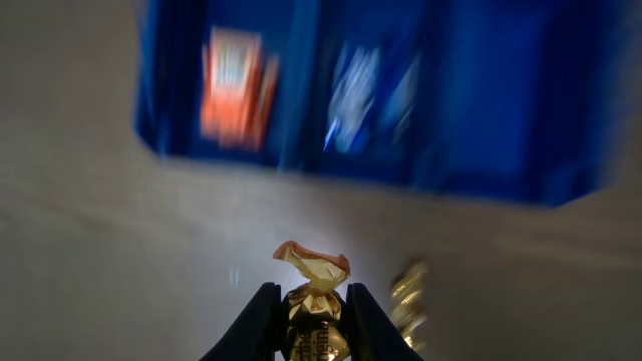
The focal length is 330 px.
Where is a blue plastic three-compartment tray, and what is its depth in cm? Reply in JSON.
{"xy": [507, 140], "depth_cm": 28.5}
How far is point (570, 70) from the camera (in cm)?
23.2
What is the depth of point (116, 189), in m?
0.296
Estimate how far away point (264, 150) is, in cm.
26.5
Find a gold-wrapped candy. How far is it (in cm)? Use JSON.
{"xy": [315, 341], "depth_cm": 7.8}
